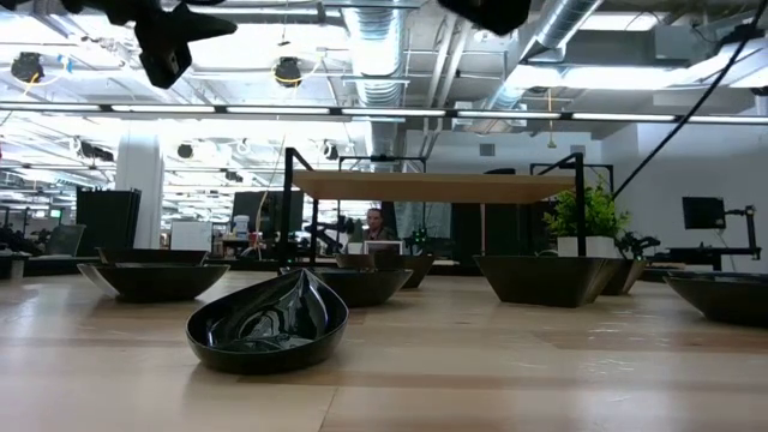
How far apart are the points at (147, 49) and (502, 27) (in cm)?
33.0
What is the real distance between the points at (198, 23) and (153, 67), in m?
0.068
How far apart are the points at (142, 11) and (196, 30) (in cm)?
5.9
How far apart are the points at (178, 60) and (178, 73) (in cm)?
2.4
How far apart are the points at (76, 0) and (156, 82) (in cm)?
8.4
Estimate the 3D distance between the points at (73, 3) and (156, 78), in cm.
8.2
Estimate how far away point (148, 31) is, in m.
0.354
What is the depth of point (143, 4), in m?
0.362
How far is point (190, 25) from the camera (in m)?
0.351
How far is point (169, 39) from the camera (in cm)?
35.1
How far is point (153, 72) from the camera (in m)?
0.383
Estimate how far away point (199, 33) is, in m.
0.349
